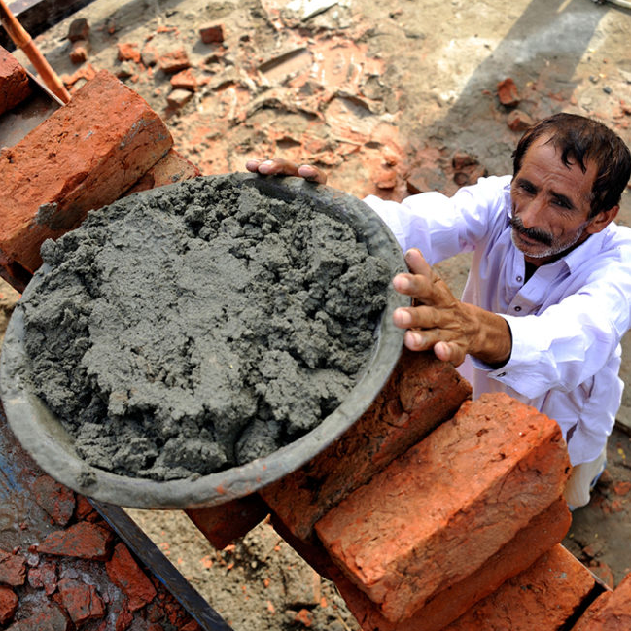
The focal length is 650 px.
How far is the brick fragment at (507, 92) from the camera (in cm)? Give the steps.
Endpoints: (509, 77), (509, 108)
Real size ≈ 22.3 cm
Size in pixels = 108 - 77 = 31 px
Distance from the camera = focal length * real size / size in pixels = 650 * 22.3 / 31 = 467.6 cm
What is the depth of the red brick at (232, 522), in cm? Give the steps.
Endpoints: (196, 527), (269, 510)
Real size ≈ 22.4 cm
Size in pixels = sqrt((269 - 196)^2 + (527 - 510)^2) = 75 px
Distance from the camera = focal length * real size / size in pixels = 650 * 22.4 / 75 = 194.1 cm
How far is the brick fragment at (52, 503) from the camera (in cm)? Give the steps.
Endpoints: (33, 486), (74, 513)
Real size ≈ 15.7 cm
Size in pixels = sqrt((74 - 33)^2 + (513 - 486)^2) = 49 px
Distance from the camera = focal length * real size / size in pixels = 650 * 15.7 / 49 = 208.3 cm
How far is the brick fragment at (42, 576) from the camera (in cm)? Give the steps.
Endpoints: (47, 560), (47, 595)
Real size ≈ 10.7 cm
Size in pixels = 595 - 560 = 35 px
Distance from the camera = focal length * real size / size in pixels = 650 * 10.7 / 35 = 198.7 cm
